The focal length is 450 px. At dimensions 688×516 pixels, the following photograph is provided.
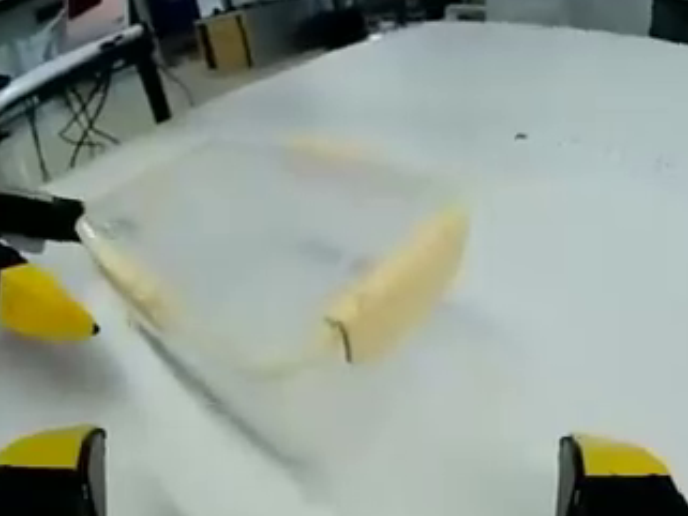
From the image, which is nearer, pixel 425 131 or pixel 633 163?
pixel 633 163

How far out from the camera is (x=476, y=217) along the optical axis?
0.891 ft

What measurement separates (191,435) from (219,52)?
16.082ft

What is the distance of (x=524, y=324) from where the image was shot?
0.196 metres

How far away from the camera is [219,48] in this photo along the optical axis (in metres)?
4.322

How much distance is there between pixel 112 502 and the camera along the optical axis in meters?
0.151

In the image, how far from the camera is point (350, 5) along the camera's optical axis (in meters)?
4.264

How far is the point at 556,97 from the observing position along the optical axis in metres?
0.426

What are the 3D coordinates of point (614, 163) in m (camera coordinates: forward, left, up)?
(0.296, -0.206, 0.069)

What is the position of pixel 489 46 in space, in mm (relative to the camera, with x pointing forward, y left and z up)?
(674, -248, 351)

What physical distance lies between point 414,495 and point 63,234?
0.874 feet

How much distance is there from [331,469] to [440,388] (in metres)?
0.055

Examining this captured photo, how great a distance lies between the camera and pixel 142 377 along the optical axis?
0.209 m

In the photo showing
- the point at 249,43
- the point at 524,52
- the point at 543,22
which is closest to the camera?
the point at 524,52

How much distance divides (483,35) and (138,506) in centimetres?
88.3

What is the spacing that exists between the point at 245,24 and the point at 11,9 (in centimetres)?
299.9

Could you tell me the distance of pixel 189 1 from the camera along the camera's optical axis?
14.882 feet

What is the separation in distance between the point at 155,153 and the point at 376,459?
0.472 metres

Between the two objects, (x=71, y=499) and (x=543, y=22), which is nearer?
(x=71, y=499)

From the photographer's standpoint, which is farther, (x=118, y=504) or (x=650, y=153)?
(x=650, y=153)

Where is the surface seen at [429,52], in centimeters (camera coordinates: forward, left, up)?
(68.5, -14.5, 33.7)

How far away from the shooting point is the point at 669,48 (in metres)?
0.587

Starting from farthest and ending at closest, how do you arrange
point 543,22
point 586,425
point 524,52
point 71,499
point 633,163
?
point 543,22
point 524,52
point 633,163
point 586,425
point 71,499
